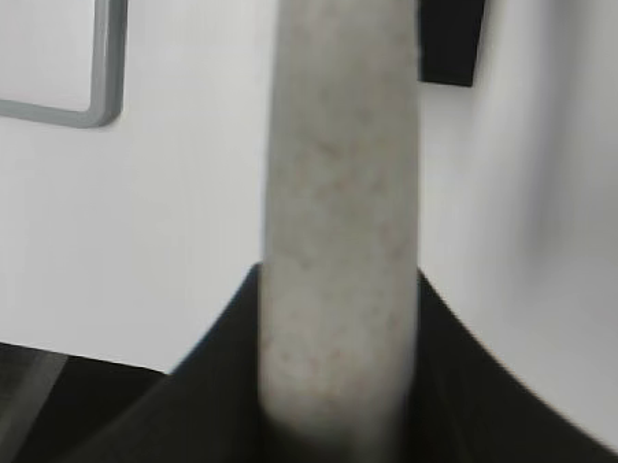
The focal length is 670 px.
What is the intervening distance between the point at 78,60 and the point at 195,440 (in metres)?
0.268

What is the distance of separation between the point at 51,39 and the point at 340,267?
271 mm

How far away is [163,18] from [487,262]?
182 millimetres

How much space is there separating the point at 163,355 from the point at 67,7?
0.173 meters

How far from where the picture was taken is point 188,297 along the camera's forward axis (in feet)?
1.111

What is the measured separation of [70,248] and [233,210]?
8.6cm

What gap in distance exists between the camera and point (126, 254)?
0.337 metres

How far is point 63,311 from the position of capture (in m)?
0.353

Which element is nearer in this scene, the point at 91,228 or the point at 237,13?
the point at 237,13

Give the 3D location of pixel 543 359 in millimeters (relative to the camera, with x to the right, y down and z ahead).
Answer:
(110, 60, 318)

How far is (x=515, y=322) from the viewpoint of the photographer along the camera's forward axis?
0.314 meters

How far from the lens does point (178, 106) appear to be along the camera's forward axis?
1.009ft

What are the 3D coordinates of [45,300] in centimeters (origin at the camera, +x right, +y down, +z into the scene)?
(-13.2, 3.4, 35.3)

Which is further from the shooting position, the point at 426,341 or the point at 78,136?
the point at 78,136

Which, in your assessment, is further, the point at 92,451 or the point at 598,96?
the point at 598,96

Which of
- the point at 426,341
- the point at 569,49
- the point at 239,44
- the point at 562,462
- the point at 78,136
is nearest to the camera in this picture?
the point at 562,462

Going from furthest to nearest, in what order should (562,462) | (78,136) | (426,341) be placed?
1. (78,136)
2. (426,341)
3. (562,462)

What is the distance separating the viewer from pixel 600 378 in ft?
1.036

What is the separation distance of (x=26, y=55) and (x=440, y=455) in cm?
29.6

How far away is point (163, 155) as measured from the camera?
317 mm

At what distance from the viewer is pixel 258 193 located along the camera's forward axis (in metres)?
0.314

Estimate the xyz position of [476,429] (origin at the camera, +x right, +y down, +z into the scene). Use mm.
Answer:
(17, 20, 71)

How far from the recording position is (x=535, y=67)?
27.5cm
